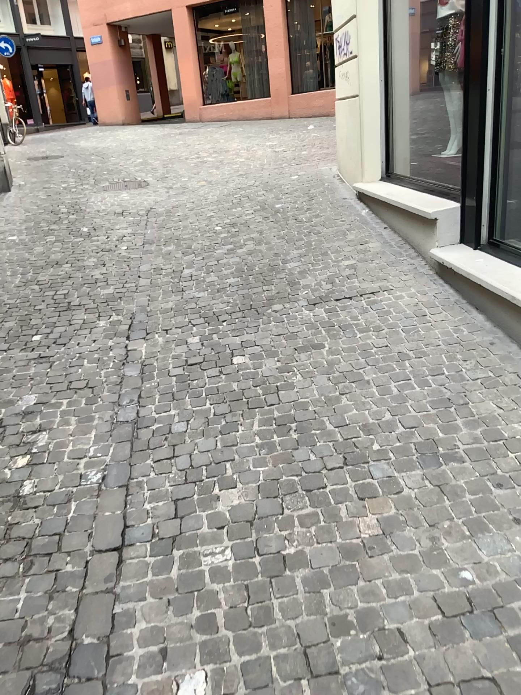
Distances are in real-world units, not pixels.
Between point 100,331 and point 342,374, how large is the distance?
1878mm

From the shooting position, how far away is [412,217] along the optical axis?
497 cm

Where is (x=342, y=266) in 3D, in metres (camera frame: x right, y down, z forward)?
(0.68, -0.61, 4.76)

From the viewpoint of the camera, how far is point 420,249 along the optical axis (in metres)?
4.68

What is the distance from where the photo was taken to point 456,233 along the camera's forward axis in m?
4.27

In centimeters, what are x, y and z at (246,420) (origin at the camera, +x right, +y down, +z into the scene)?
(-6, 41, 297)

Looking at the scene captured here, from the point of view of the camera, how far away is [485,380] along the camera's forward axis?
10.1ft

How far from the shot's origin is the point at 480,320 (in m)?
3.67

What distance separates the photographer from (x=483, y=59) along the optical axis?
386cm

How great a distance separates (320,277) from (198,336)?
48.3 inches

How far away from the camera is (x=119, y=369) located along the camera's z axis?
363 centimetres

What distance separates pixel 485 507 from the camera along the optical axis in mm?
2275

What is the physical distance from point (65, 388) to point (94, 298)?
1.47 meters

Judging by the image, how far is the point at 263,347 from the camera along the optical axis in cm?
366

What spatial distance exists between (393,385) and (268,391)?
2.20ft

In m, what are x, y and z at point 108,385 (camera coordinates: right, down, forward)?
(-0.90, 0.27, 3.46)
